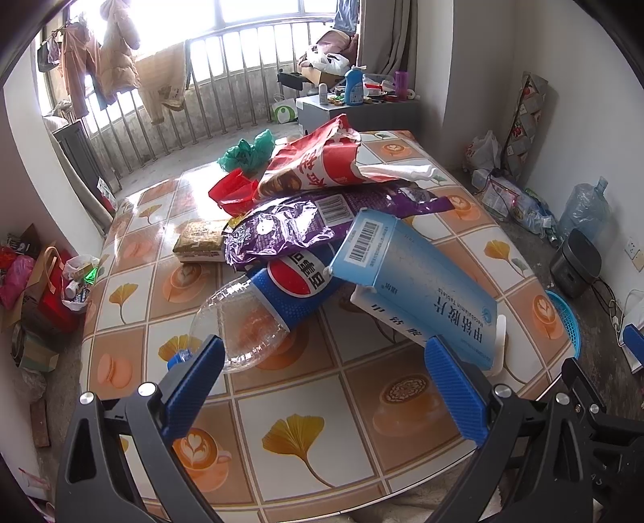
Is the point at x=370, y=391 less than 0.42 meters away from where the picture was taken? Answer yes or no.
yes
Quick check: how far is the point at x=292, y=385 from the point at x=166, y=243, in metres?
0.28 meters
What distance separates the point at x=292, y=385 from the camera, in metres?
0.19 meters
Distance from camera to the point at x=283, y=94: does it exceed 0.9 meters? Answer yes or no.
yes
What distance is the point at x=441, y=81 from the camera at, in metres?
0.89 meters
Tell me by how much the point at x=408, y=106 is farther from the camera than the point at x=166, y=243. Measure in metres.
0.70 meters
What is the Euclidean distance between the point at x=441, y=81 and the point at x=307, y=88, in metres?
0.98 meters
